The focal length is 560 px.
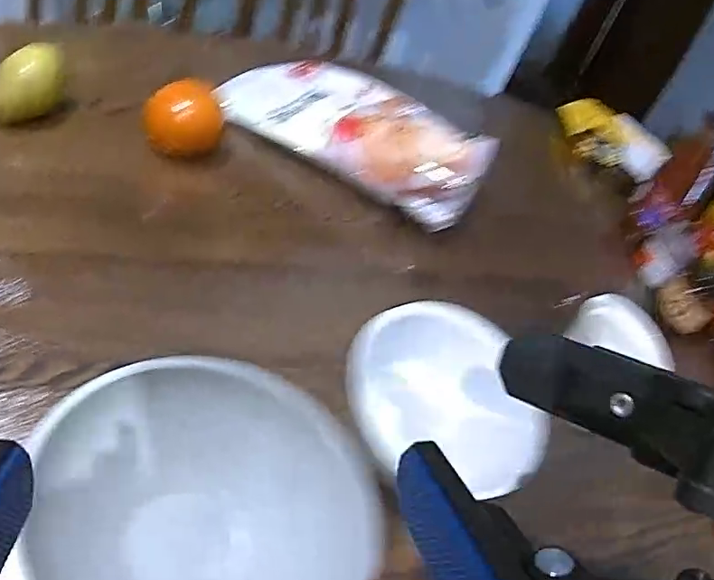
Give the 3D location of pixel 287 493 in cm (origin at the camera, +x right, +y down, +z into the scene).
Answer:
(-2.8, 9.1, 23.6)

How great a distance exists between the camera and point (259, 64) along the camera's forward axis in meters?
0.53

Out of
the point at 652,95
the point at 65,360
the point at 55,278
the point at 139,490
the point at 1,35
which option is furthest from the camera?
the point at 652,95

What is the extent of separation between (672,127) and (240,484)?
312.4 centimetres

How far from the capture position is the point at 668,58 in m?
2.61

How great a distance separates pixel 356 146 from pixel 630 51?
333.2 cm

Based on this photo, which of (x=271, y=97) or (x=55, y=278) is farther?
(x=271, y=97)

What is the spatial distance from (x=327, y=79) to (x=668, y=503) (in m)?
0.48

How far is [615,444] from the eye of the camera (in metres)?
0.38

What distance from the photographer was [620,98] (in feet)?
9.86

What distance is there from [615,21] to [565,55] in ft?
1.49

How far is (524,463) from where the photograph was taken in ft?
0.89

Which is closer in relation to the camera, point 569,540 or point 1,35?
point 569,540

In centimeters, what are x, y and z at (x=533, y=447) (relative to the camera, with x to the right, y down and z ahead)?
(9.8, 8.2, 28.0)

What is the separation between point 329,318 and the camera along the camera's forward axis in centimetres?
34.7

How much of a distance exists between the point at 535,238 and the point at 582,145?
26.3 centimetres

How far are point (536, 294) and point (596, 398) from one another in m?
0.35

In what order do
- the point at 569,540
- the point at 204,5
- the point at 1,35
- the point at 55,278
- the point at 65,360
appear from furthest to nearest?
1. the point at 204,5
2. the point at 1,35
3. the point at 569,540
4. the point at 55,278
5. the point at 65,360

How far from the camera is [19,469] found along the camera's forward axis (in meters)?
0.09

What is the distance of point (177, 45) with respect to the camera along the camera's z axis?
1.666ft

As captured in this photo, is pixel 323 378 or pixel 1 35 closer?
pixel 323 378

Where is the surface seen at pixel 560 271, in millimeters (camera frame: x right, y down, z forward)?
(192, -18, 493)

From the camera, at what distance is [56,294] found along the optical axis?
278 mm
